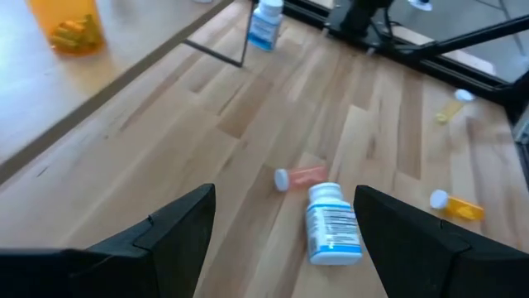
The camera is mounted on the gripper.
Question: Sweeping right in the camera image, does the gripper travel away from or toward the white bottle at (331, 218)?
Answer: Toward.

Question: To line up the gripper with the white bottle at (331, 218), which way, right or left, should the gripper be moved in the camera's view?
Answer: Right.

